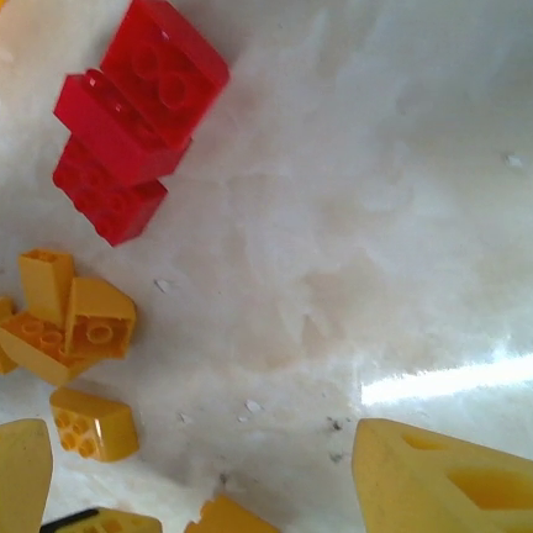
Operator: Tell me whether the red lego near x=167, y=69 has to head closer to the camera or farther from the camera to reach the yellow lego near x=95, y=426.
Robot: farther
Operator: Does the yellow lego near x=95, y=426 stay within the width that fits between gripper fingers opened to 20 mm?
Robot: no
Operator: Up or down in the image: which way must the red lego near x=167, y=69 move to reach the yellow lego near x=95, y=426?
Robot: down
